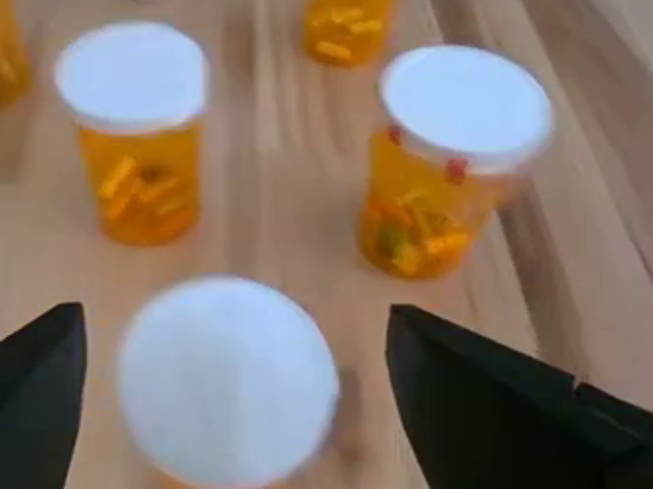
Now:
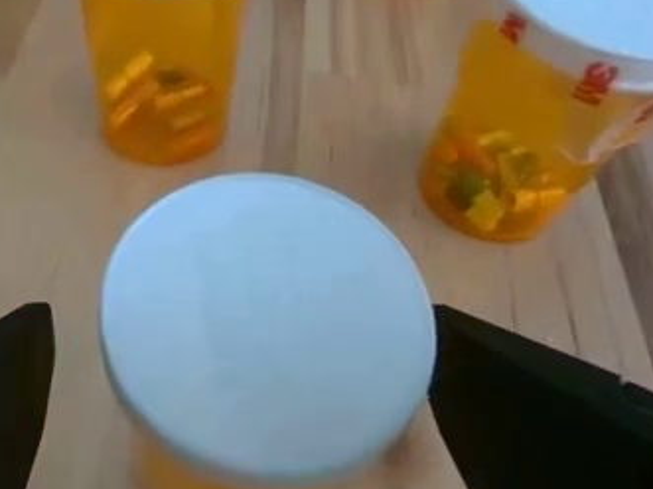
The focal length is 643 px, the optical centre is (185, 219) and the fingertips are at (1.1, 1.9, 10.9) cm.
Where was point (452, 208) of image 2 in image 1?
[382, 257]
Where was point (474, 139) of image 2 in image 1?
[393, 199]
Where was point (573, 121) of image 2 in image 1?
[448, 195]
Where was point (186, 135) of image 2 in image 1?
[169, 219]
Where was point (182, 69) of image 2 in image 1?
[159, 164]
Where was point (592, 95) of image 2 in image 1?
[455, 179]
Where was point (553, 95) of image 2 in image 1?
[431, 178]
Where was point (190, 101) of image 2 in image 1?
[169, 192]
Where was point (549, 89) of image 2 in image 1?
[427, 174]
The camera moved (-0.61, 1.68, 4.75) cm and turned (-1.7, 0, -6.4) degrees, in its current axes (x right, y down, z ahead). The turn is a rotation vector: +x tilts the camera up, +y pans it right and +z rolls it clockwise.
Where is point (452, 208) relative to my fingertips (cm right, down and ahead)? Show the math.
In image 1: (382, 257)
Lens distortion: small
With the camera's turn undone = (382, 257) rotated by (1.7, 0, 6.4) degrees = (377, 260)
Disparity in x = 377 - 452 = -75 px
Pixels from centre = 377 - 185 = 192 px
Depth = (focal length * move right - pixels from centre * move ahead) / disparity = (643 * (-0.61) - 192 * 4.75) / (-75) = (-392.23 - 912) / (-75) = -1304.23 / (-75) = 17.4 cm
Right of the camera = (x - centre x) * depth / focal length = (452 - 185) * 17.4 / 643 = 7.2 cm
Down from the camera = (y - centre y) * depth / focal length = (208 - 219) * 17.4 / 643 = -0.3 cm
From the fingertips = (right, down, depth) - fingertips = (7.2, -0.3, 17.4) - (1.1, 1.9, 10.9) = (6.1, -2.2, 6.5) cm
Would the fingertips close on that exact spot? no
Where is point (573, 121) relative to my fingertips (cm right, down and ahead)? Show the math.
In image 1: (448, 195)
Lens distortion: small
With the camera's turn undone = (448, 195) rotated by (1.7, 0, 6.4) degrees = (450, 205)
Disparity in x = 450 - 573 = -123 px
Pixels from centre = 450 - 185 = 265 px
Depth = (focal length * move right - pixels from centre * move ahead) / disparity = (643 * (-0.61) - 265 * 4.75) / (-123) = (-392.23 - 1258.75) / (-123) = -1650.98 / (-123) = 13.4 cm
Right of the camera = (x - centre x) * depth / focal length = (573 - 185) * 13.4 / 643 = 8.1 cm
Down from the camera = (y - centre y) * depth / focal length = (121 - 219) * 13.4 / 643 = -2.0 cm
From the fingertips = (right, down, depth) - fingertips = (8.1, -2.0, 13.4) - (1.1, 1.9, 10.9) = (7.0, -3.9, 2.5) cm
Would the fingertips close on that exact spot? no
